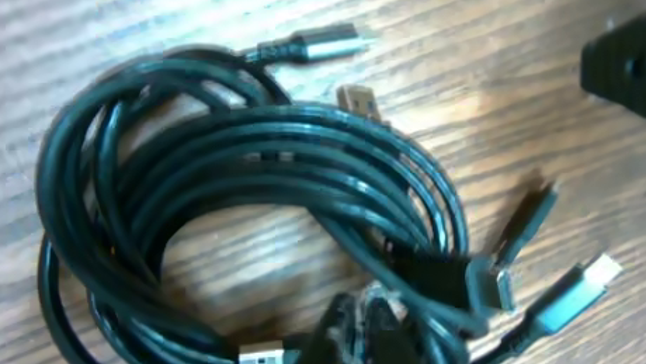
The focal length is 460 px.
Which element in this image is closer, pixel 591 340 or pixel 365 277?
pixel 365 277

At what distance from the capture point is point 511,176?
18.3 cm

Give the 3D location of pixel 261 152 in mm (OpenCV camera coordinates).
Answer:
(-18, -9, 137)

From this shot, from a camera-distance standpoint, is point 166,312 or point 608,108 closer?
point 166,312

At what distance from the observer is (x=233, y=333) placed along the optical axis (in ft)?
0.511

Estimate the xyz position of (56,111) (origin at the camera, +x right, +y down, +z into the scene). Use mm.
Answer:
(-80, -22, 145)

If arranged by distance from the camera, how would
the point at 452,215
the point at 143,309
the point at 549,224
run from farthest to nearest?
1. the point at 549,224
2. the point at 452,215
3. the point at 143,309

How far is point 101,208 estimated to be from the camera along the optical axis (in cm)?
13.5

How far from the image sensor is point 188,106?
152 mm

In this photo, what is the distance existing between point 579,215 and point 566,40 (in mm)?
79

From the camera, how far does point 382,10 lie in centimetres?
17.0

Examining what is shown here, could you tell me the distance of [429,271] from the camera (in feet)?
0.454

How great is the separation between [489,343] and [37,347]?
154mm

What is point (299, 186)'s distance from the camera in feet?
0.438

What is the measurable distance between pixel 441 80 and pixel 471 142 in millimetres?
27

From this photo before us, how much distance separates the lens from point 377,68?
0.556 feet

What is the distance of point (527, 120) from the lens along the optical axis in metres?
0.186

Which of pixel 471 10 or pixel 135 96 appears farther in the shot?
pixel 471 10

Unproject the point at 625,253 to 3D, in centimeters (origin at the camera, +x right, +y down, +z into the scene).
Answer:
(13.8, 3.3, 19.7)

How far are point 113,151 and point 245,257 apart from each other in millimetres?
53

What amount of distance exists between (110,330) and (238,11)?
0.351 feet

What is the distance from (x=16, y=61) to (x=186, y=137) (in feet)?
0.183

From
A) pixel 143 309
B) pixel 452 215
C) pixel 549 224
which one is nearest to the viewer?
pixel 143 309
